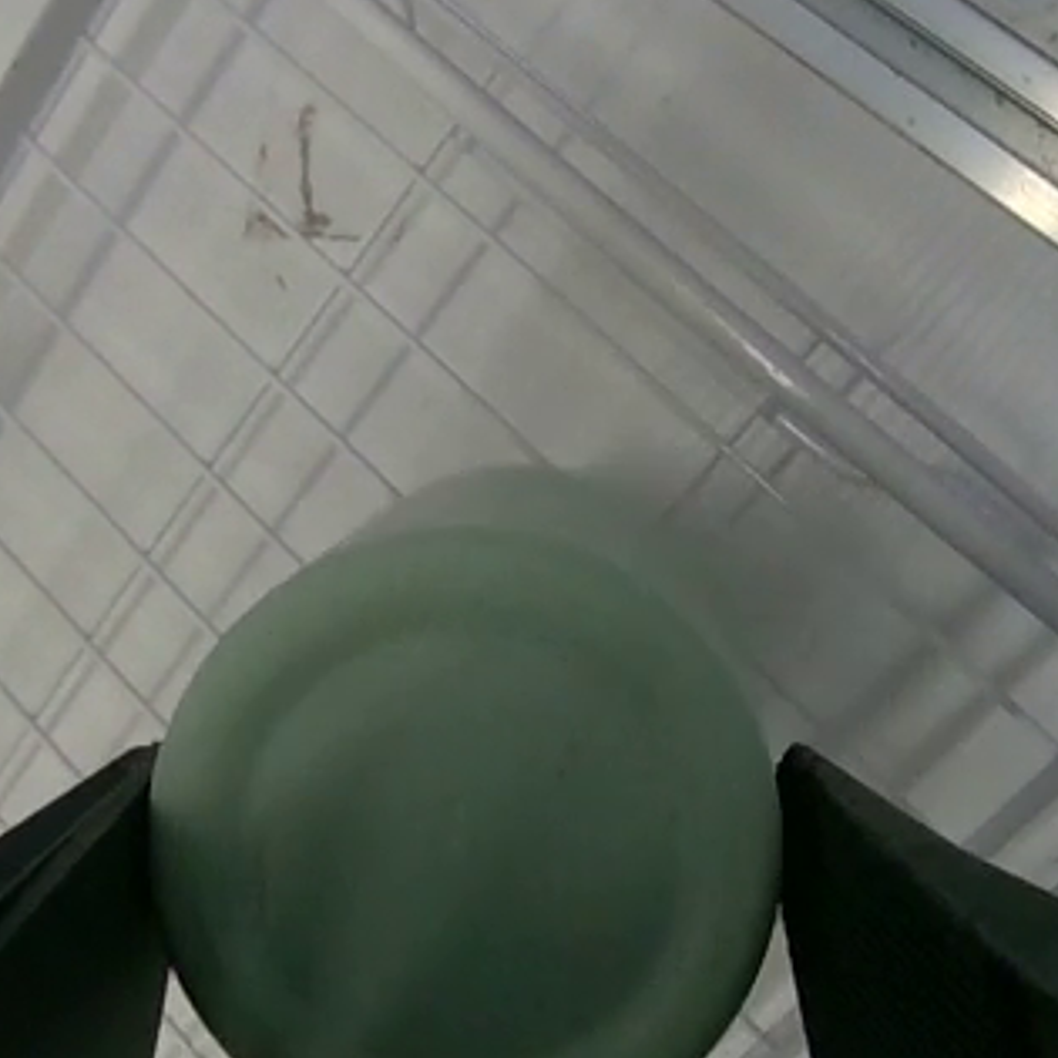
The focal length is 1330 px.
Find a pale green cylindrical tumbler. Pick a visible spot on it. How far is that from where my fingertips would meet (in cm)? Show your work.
Where the fingertips would meet: pixel (474, 734), depth ≈ 14.9 cm
Pale green cylindrical tumbler: pixel (471, 824), depth ≈ 12.2 cm
Forward = object depth − fingertip depth = 12.2 − 14.9 = -2.7 cm
Right of the fingertips ≈ 0.0 cm
Down from the fingertips ≈ 0.5 cm
Distance = √(forward² + right² + down²) = √((-2.7)² + 0.0² + 0.5²) = 2.7 cm
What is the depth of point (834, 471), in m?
0.281
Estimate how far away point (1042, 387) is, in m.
0.265
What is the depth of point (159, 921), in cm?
12.5
